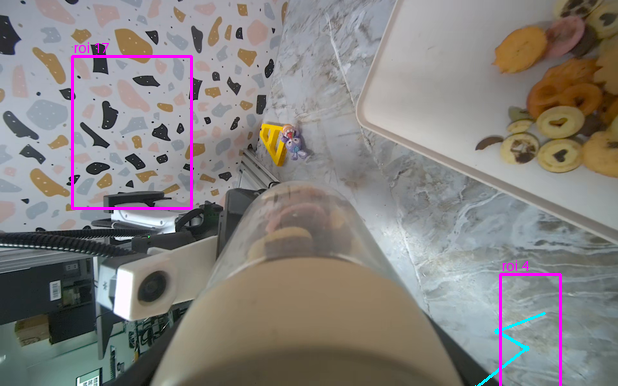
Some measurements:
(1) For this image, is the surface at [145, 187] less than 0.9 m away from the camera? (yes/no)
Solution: Yes.
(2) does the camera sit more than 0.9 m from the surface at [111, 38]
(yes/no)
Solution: No.
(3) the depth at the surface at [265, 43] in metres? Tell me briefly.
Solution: 0.620 m, roughly.
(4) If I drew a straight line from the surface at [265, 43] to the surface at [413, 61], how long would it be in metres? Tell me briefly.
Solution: Around 0.463 m.
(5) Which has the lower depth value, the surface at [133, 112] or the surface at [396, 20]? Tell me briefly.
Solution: the surface at [396, 20]
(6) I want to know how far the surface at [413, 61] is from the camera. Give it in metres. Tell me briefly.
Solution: Estimated at 0.315 m.
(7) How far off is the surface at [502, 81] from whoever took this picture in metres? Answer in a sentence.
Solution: Its depth is about 0.245 m.
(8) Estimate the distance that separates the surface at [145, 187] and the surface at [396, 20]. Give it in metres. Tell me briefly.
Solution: Roughly 0.693 m in a straight line.
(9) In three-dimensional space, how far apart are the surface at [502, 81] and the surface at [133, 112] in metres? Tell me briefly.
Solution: roughly 0.698 m
